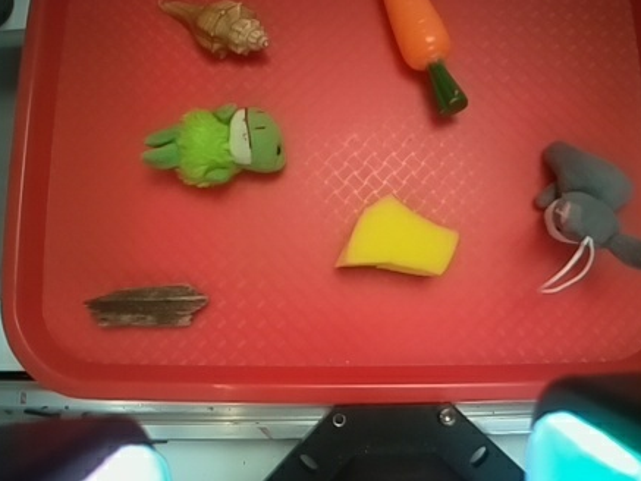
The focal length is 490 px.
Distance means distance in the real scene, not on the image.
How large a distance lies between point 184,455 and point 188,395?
40 millimetres

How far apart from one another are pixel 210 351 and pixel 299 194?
0.346 ft

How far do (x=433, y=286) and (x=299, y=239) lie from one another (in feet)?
0.27

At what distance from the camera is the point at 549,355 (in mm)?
271

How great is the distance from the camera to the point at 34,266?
0.947ft

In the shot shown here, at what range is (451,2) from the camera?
297mm

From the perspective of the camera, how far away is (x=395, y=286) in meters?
0.28

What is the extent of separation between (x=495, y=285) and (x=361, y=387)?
0.10m

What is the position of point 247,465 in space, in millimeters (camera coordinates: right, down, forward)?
(-43, 130, 276)

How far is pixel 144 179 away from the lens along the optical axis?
0.30m

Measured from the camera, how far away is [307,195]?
289mm

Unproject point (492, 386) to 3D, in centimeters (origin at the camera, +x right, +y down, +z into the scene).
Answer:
(9.5, 8.1, 26.1)

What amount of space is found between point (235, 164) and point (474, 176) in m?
0.14

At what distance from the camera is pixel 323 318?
0.28 m

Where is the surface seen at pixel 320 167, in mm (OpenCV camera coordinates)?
(0, -43, 291)

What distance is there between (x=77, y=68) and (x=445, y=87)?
0.23 metres

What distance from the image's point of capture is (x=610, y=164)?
27.1 cm

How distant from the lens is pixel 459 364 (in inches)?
10.79
